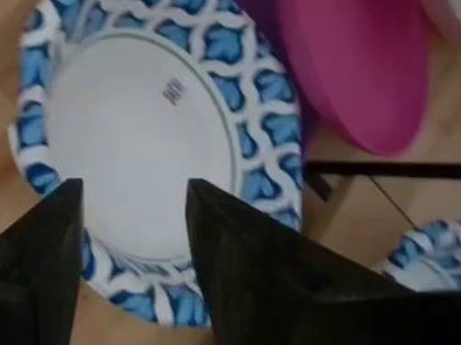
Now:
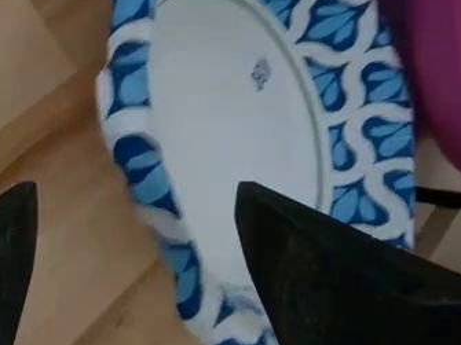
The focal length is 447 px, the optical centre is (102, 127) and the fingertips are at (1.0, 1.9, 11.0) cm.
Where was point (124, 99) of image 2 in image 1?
[26, 141]
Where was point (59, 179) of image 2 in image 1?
[20, 193]
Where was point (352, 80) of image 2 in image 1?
[247, 85]
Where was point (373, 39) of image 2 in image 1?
[256, 51]
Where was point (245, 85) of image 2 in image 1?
[161, 102]
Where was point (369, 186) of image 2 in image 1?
[268, 168]
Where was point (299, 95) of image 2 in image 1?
[210, 102]
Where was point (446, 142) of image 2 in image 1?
[329, 125]
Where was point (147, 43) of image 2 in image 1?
[38, 102]
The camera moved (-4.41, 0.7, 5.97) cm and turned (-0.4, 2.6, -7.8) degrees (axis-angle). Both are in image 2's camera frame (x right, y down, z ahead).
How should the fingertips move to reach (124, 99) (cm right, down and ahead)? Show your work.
Match in image 1: (26, 141)
Lens distortion: small
With the camera's turn undone = (26, 141) rotated by (0.4, -2.6, 7.8) degrees = (4, 126)
Shift in x = 4 - 124 = -120 px
Pixels from centre = 4 - 102 = -98 px
Depth = (focal length * move right - pixels from centre * move ahead) / shift = (447 * (-4.41) - (-98) * 5.97) / (-120) = (-1971.27 - (-585.06)) / (-120) = -1386.21 / (-120) = 11.6 cm
Right of the camera = (x - centre x) * depth / focal length = (124 - 102) * 11.6 / 447 = 0.6 cm
Down from the camera = (y - centre y) * depth / focal length = (99 - 127) * 11.6 / 447 = -0.7 cm
Offset = (right, down, depth) - fingertips = (0.6, -0.7, 11.6) - (1.0, 1.9, 11.0) = (-0.4, -2.6, 0.6) cm
Is that point where the fingertips would close? no
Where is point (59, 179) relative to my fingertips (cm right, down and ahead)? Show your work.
Match in image 1: (20, 193)
Lens distortion: small
With the camera's turn undone = (20, 193) rotated by (0.4, -2.6, 7.8) degrees = (-9, 177)
Shift in x = -9 - 59 = -68 px
Pixels from centre = -9 - 102 = -111 px
Depth = (focal length * move right - pixels from centre * move ahead) / shift = (447 * (-4.41) - (-111) * 5.97) / (-68) = (-1971.27 - (-662.67)) / (-68) = -1308.6 / (-68) = 19.2 cm
Right of the camera = (x - centre x) * depth / focal length = (59 - 102) * 19.2 / 447 = -1.8 cm
Down from the camera = (y - centre y) * depth / focal length = (179 - 127) * 19.2 / 447 = 2.2 cm
Offset = (right, down, depth) - fingertips = (-1.8, 2.2, 19.2) - (1.0, 1.9, 11.0) = (-2.8, 0.3, 8.2) cm
Is that point where the fingertips would close? no
